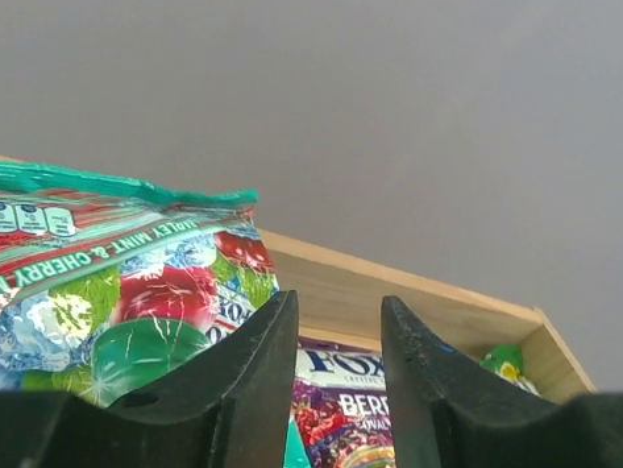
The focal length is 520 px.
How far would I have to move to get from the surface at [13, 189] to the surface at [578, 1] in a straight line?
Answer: 399 mm
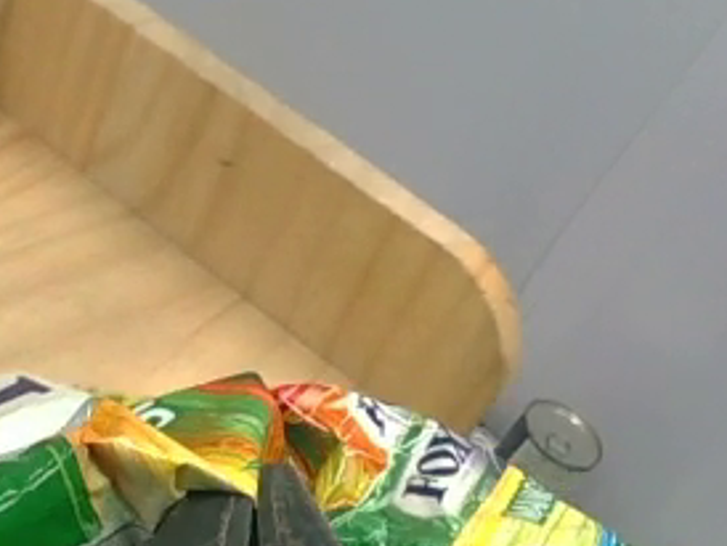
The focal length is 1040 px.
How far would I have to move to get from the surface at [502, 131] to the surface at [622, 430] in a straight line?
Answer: 333 mm
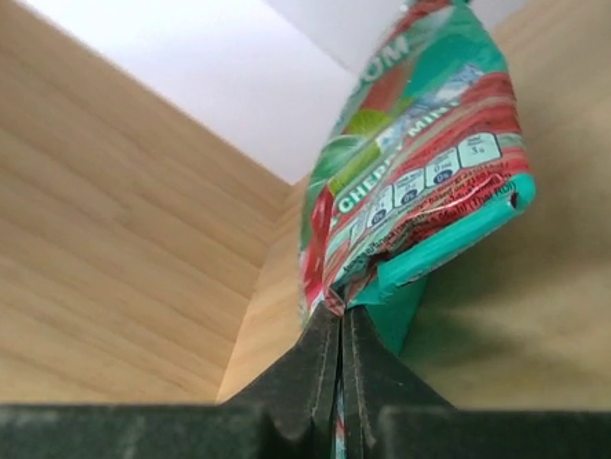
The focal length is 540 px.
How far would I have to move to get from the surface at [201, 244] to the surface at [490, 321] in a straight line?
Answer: 203 mm
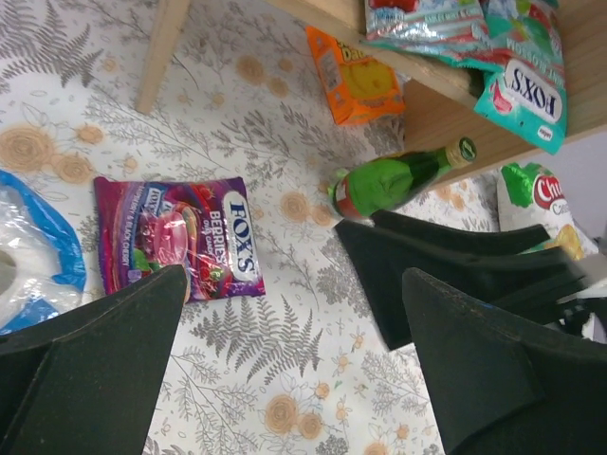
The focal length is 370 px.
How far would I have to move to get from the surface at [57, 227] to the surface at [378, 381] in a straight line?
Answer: 405 mm
